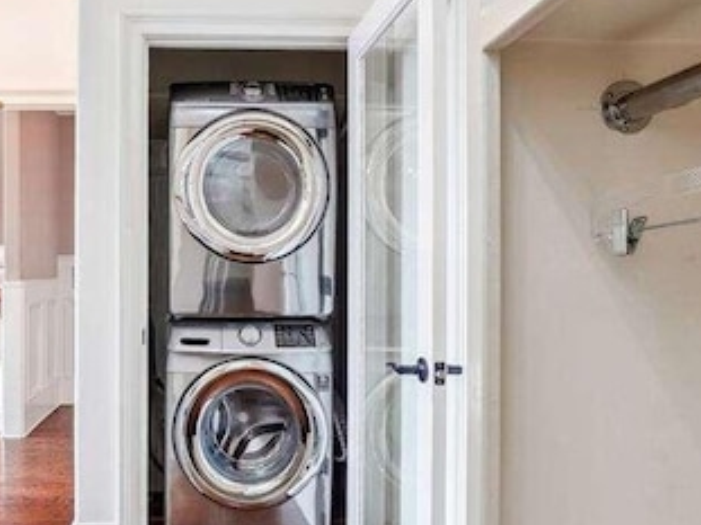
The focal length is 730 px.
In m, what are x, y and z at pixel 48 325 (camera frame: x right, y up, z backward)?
(-2.16, -0.44, -4.90)

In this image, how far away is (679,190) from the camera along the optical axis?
0.87 meters

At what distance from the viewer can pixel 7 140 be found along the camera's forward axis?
445 cm

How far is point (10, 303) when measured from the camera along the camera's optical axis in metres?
4.29

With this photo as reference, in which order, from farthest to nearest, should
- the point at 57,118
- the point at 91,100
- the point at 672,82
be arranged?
the point at 57,118
the point at 91,100
the point at 672,82

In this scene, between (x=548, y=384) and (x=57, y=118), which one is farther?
(x=57, y=118)

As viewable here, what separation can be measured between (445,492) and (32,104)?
10.7 ft

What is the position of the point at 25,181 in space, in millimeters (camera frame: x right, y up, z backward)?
(-2122, 537, -4523)

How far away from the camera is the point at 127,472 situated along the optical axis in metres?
2.36

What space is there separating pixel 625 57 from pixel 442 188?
0.80 metres

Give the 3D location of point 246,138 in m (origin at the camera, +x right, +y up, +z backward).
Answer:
(-0.40, 0.46, -2.73)

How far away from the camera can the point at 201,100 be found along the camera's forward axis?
8.87 ft

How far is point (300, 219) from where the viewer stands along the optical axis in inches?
108

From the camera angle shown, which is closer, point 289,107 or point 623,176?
point 623,176

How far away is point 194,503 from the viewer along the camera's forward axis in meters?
2.61

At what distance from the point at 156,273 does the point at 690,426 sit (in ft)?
9.26

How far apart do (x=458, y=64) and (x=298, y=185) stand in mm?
991

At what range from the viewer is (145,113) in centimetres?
250

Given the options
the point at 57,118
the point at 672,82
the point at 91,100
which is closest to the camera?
the point at 672,82

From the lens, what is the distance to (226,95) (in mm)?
2726

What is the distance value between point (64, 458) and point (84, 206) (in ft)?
6.86

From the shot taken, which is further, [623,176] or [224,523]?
[224,523]

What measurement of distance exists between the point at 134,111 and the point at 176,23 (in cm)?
33
